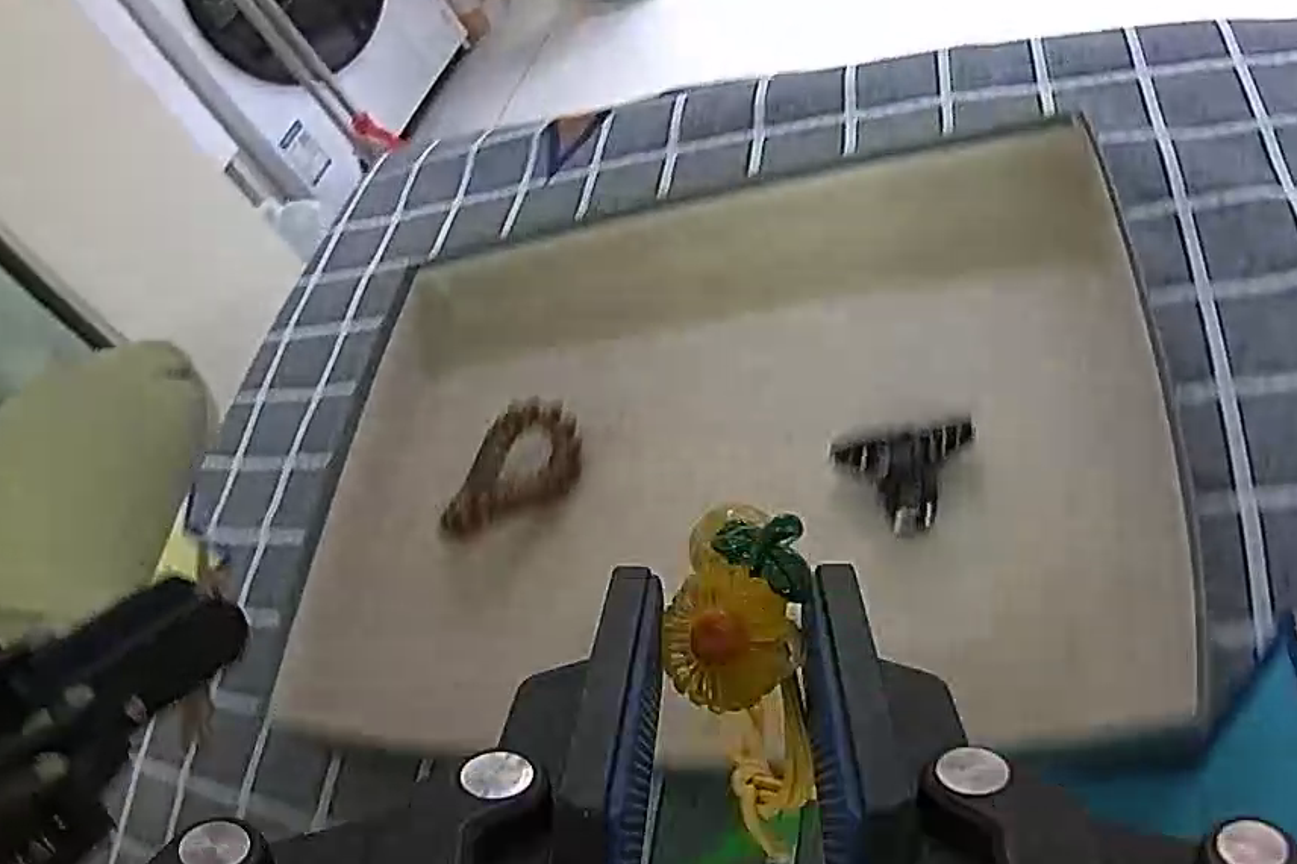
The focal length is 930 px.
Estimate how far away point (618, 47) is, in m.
1.642
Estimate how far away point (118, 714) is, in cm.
16.4
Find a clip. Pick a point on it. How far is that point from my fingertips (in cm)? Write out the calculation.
Where the fingertips would meet: at (732, 621), depth: about 12.9 cm
Clip: at (906, 467), depth: about 26.6 cm
Forward = object depth - fingertip depth = 26.6 - 12.9 = 13.7 cm
Right of the fingertips: about 5.2 cm
Down from the fingertips: about -0.6 cm
Straight-line distance = sqrt(forward^2 + right^2 + down^2) = sqrt(13.7^2 + 5.2^2 + (-0.6)^2) = 14.7 cm
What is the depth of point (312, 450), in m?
0.400
